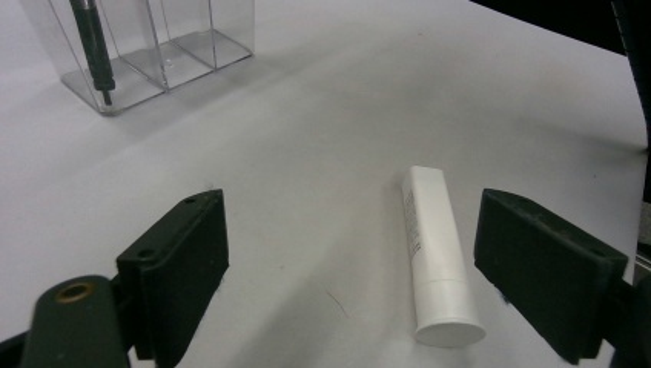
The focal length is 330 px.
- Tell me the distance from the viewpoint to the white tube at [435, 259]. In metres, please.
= 0.144
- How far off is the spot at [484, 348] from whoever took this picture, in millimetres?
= 144
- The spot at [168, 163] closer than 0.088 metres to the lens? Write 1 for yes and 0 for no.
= 0
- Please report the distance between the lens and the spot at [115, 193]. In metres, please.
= 0.167
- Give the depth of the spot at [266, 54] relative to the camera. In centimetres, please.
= 27.9
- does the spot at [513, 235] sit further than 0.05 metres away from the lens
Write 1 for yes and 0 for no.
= 1
